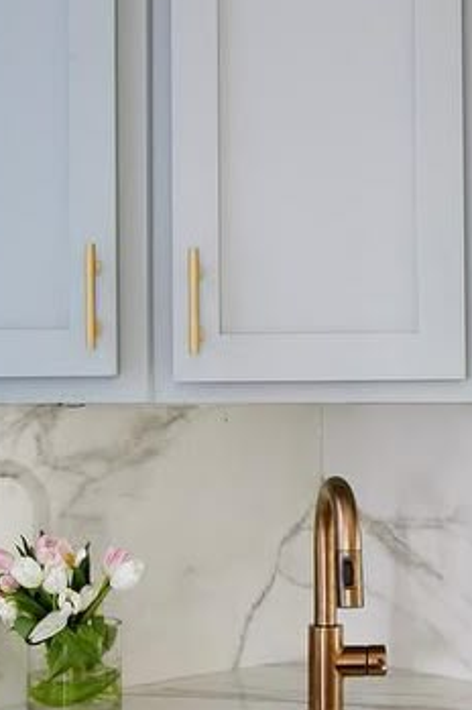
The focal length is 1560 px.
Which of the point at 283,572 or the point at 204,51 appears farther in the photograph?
the point at 283,572

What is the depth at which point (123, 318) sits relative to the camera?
1.88m

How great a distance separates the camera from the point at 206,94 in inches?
73.4

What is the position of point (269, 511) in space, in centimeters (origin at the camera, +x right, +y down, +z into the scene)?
(5, 25, 245)

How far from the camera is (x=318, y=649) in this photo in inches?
80.1

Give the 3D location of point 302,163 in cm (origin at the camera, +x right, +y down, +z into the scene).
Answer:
(8, -23, 187)

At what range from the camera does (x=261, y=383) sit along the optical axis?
1885 millimetres

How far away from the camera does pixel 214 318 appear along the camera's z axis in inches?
73.2

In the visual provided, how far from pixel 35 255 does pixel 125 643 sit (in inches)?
27.3

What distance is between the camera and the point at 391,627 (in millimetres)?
2408

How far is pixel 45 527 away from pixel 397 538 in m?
0.55

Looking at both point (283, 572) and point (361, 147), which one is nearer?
point (361, 147)

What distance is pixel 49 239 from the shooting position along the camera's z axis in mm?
1870

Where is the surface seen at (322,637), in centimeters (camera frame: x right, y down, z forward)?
(11, 37, 204)

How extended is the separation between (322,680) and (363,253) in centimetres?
57

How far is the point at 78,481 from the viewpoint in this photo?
88.4 inches

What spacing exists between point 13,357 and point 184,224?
0.26 metres

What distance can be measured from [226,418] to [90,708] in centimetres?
56

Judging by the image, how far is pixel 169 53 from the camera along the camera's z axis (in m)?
1.88

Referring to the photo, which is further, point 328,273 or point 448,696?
point 448,696

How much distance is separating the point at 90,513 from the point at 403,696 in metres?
0.52
